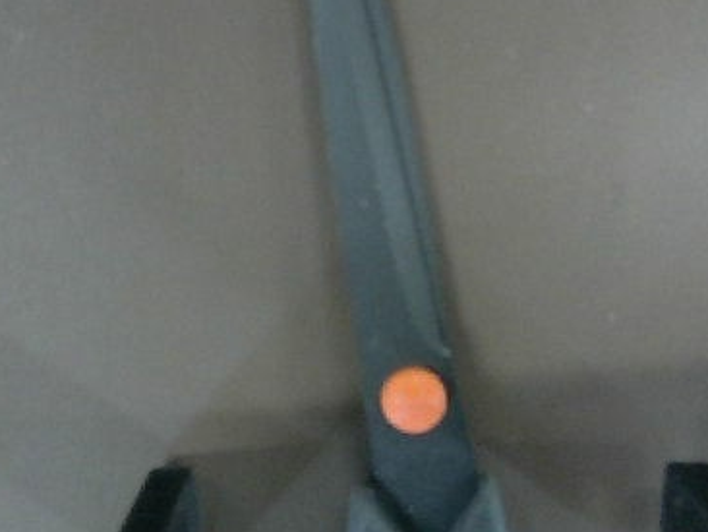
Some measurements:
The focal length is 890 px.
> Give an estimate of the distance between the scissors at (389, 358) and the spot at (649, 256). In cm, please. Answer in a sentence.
That's roughly 4.5 cm.
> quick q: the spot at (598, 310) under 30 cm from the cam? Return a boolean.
true
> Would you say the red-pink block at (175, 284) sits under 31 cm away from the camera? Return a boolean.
I'd need a view that shows the red-pink block, and this one doesn't.
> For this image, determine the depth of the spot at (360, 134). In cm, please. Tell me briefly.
About 13.5 cm.
